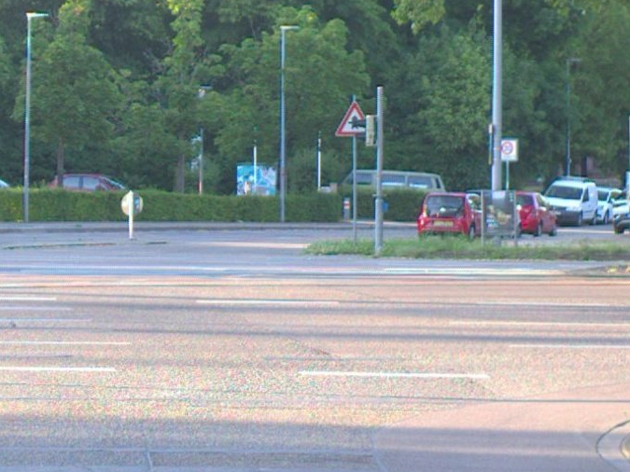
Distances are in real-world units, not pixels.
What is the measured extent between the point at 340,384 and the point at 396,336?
16.4ft

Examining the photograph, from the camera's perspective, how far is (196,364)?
1015 inches

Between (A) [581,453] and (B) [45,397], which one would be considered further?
(B) [45,397]

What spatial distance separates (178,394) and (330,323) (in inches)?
321

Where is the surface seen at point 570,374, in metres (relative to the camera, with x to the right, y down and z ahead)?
(2.05, 1.10, 25.81)

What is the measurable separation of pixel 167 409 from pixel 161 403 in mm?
356

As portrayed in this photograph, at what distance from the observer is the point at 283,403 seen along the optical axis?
22.5 m

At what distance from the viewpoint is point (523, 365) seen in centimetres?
2661

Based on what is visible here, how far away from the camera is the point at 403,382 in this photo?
24.8m

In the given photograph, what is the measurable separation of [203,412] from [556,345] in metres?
7.93

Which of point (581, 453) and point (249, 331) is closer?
point (581, 453)

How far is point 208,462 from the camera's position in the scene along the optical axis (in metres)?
17.9

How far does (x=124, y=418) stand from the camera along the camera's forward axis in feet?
68.9

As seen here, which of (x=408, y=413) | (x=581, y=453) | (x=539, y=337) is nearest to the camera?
(x=581, y=453)

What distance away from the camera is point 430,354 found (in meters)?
27.6

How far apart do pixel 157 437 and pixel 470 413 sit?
323cm

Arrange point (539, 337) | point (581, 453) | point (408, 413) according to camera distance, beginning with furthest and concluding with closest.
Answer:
point (539, 337)
point (408, 413)
point (581, 453)

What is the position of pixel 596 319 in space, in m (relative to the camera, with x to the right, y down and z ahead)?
(2.84, 0.83, 32.44)

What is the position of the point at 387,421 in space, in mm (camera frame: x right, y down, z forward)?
(479, 1214, 21127)

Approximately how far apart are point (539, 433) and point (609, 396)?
133 inches

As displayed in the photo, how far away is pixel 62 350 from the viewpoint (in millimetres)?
27228

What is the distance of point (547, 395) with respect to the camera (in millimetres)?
24188
